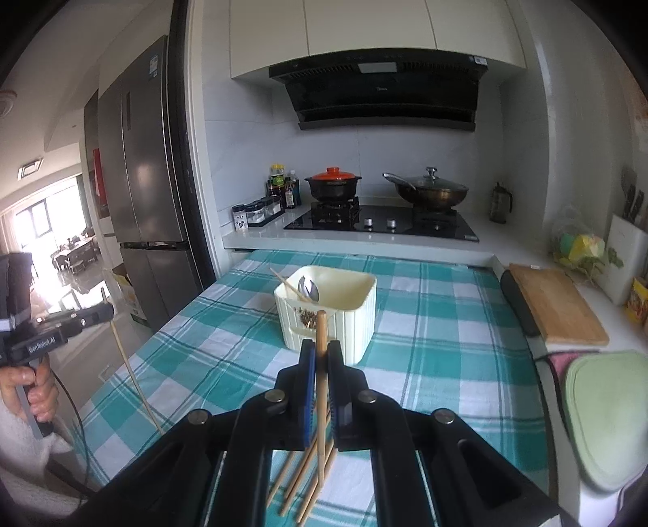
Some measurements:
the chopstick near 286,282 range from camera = 46 cm
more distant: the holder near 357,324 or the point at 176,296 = the point at 176,296
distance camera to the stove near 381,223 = 95 cm
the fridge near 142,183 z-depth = 93 cm
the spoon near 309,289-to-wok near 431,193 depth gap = 30 cm
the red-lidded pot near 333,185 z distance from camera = 97 cm
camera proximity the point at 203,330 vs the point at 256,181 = the point at 203,330
